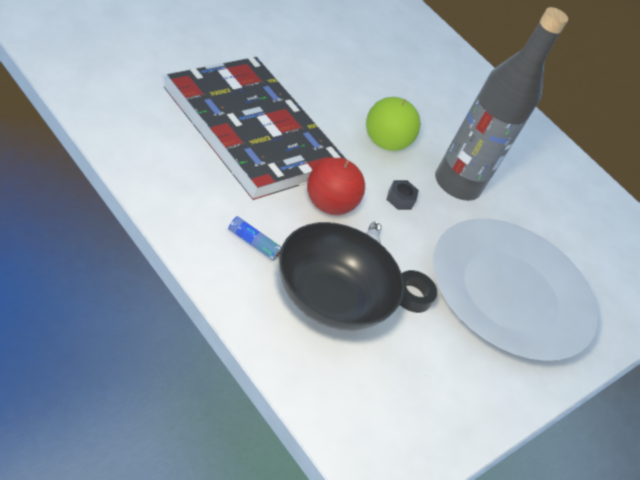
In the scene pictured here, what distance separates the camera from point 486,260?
1.261 metres

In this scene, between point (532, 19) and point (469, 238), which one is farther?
point (532, 19)

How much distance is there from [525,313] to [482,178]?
0.211 meters

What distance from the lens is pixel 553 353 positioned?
1166 millimetres

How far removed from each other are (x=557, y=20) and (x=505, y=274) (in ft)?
1.116

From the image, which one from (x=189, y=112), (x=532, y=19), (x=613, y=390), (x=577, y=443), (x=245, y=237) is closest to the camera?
(x=245, y=237)

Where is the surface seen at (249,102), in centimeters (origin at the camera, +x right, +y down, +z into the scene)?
(-9.9, -19.3, 129.6)

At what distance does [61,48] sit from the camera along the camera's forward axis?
1285 mm

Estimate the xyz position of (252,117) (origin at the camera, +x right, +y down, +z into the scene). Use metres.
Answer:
(-0.093, -0.170, 1.276)

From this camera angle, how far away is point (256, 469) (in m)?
2.002

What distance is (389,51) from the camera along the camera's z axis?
5.052 ft

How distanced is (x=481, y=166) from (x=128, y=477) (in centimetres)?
105.1

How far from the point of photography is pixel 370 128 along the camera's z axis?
4.356ft

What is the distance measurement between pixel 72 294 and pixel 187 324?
0.277 meters

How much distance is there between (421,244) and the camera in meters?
1.248

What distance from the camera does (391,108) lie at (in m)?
1.312

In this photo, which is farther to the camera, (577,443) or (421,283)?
(577,443)
